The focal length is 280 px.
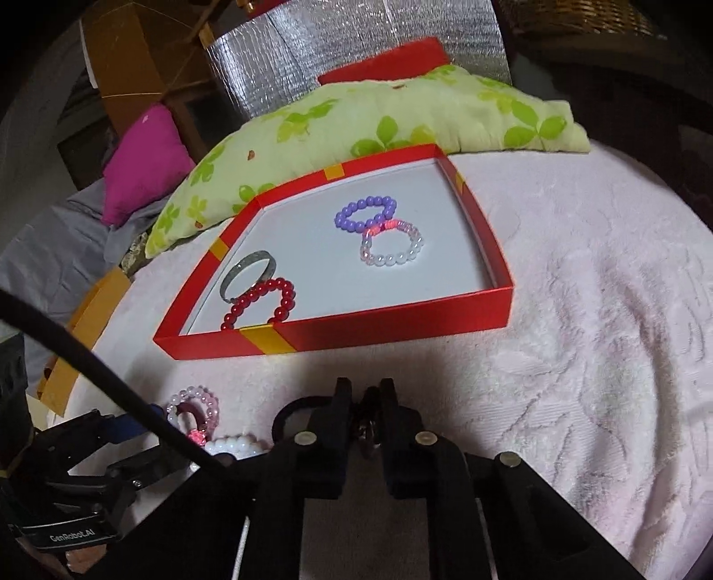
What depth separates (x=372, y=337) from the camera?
0.15m

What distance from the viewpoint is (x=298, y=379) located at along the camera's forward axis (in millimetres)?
154

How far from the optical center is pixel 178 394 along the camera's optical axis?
0.17m

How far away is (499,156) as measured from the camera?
295 mm

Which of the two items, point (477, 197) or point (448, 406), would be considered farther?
point (477, 197)

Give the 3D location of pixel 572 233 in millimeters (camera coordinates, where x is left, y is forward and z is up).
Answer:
(-173, 168, 66)

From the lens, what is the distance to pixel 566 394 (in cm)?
9.8

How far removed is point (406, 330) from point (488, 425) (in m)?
0.06

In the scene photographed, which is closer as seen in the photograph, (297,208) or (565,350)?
(565,350)

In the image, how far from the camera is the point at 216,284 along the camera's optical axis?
0.26 meters

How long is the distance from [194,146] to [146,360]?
86.0 centimetres

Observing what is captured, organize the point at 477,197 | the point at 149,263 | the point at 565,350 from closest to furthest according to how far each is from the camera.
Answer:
the point at 565,350, the point at 477,197, the point at 149,263

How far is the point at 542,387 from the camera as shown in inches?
4.16

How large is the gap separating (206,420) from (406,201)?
0.825ft

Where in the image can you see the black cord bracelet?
[290, 413]

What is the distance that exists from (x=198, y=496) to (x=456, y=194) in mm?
277

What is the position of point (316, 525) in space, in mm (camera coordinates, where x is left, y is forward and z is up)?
(20, 95, -95)

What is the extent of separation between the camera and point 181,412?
15.7 centimetres
